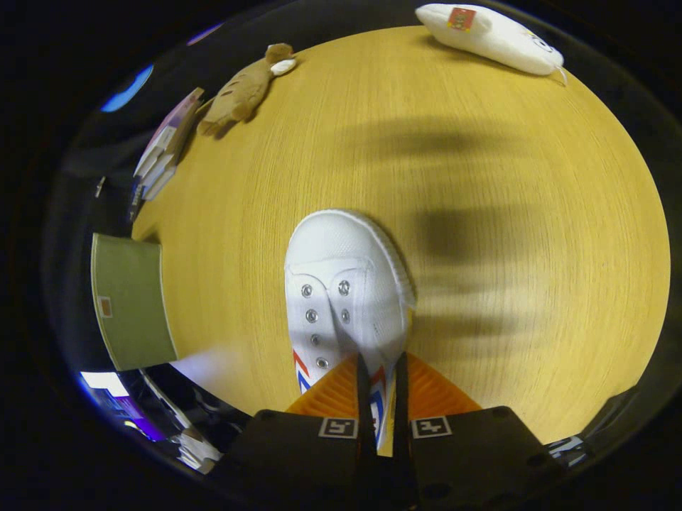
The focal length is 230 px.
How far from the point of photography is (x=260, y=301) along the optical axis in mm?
226

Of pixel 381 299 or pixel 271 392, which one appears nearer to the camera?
pixel 381 299

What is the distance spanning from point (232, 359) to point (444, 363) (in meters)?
0.26

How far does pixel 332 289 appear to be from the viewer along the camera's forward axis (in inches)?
5.58

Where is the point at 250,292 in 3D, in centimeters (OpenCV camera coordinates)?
(-9.8, 4.4, 23.4)

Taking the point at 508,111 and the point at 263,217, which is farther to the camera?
the point at 263,217

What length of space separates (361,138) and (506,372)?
0.833 ft

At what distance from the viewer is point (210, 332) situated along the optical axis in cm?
27.6

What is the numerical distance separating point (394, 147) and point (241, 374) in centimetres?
33.7

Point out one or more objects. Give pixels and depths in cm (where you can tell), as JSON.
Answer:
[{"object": "plush toy", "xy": [244, 89]}, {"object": "wooden bench", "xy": [528, 234], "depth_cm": 11.9}, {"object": "white canvas shoe", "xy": [344, 291], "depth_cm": 13.8}]

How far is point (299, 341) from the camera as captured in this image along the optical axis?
152 mm

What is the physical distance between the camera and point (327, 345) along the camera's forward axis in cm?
14.0

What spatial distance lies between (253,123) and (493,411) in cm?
41.1

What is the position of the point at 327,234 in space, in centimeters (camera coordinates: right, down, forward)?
(-0.9, -1.5, 14.9)

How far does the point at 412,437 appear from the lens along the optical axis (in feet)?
0.17

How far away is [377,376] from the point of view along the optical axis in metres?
0.12

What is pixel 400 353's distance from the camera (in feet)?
0.43

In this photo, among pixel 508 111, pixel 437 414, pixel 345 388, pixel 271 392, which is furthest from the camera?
pixel 271 392
